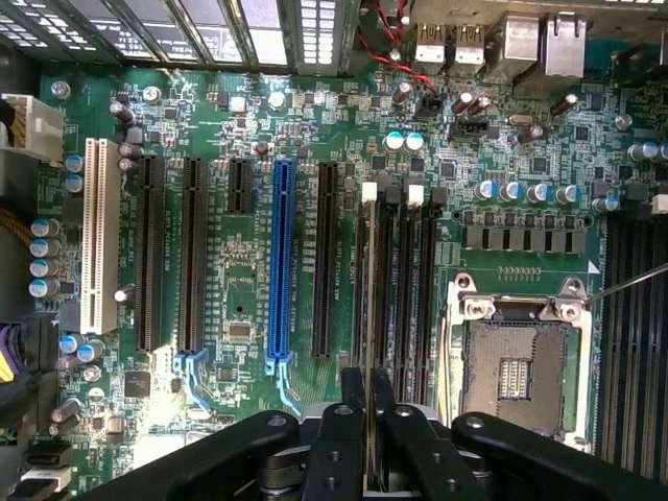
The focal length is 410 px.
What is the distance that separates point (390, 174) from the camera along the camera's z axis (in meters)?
0.198

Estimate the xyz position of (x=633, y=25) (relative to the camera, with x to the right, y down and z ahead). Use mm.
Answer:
(129, -99, 175)

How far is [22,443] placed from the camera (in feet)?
0.567

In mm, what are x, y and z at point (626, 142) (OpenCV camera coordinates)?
(146, -56, 202)

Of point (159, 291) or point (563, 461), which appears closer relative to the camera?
point (563, 461)

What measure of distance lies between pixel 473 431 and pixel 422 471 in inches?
0.95

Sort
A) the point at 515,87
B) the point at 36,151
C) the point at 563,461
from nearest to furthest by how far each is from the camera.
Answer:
the point at 563,461, the point at 36,151, the point at 515,87

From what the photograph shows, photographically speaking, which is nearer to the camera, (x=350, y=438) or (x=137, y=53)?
(x=350, y=438)

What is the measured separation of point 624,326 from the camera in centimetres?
20.4

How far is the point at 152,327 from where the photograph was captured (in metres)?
0.188

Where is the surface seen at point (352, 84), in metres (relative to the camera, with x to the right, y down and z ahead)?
(0.009, -0.082, 0.196)

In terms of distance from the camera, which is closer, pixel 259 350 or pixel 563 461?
pixel 563 461

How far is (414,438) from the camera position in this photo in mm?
93

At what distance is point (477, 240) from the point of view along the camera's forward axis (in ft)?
0.639

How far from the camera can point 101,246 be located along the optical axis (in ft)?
0.584

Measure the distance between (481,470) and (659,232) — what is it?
0.574 feet

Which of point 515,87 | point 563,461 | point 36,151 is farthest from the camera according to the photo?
point 515,87

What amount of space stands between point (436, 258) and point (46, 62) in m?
0.206

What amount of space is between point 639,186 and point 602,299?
0.058 m

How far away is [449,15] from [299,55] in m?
0.066

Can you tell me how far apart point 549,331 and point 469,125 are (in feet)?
0.352

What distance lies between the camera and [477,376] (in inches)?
7.86

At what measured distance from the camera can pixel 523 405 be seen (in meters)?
0.201
